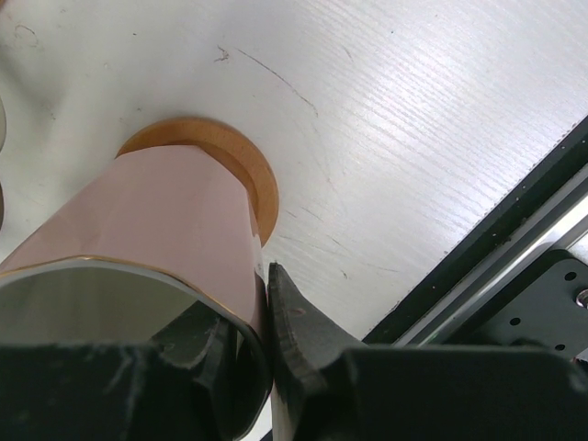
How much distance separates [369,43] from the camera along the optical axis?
0.181 metres

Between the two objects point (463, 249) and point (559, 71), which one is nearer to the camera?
point (559, 71)

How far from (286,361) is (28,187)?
202 mm

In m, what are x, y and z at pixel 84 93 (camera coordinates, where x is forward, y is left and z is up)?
(0.183, 0.101, 0.062)

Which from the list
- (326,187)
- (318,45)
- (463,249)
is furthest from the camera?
(463,249)

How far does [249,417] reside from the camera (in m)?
0.111

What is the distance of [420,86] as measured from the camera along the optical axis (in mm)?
190

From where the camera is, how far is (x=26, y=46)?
0.172 m

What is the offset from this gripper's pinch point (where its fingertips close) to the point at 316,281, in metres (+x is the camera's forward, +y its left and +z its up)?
(0.090, -0.028, -0.017)

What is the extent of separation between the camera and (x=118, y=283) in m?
0.146

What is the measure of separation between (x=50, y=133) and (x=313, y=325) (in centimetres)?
17.7

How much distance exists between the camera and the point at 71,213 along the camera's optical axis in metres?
0.104

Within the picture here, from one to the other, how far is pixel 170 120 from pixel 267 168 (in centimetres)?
5.3

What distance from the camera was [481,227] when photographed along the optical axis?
228 mm

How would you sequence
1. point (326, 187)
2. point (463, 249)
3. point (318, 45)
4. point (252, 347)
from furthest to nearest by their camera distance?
point (463, 249), point (326, 187), point (318, 45), point (252, 347)

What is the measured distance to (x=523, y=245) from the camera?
236 mm

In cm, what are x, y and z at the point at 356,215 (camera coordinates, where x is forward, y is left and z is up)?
(21.9, -3.4, 0.3)

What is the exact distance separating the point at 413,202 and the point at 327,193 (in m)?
0.046

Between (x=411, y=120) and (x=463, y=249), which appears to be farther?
(x=463, y=249)

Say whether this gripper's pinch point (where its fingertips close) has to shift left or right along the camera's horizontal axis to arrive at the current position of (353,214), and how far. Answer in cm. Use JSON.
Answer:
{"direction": "right", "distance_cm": 4.7}

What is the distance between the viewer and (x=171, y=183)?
13.5cm

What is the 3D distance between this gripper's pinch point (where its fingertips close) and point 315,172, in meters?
0.078

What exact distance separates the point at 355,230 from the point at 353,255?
17mm

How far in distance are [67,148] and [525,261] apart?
0.261 meters

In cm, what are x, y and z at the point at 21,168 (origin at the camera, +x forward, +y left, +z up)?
(19.8, 14.5, 2.8)

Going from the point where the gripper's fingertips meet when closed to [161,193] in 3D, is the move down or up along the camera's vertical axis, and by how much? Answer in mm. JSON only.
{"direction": "up", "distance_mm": 28}
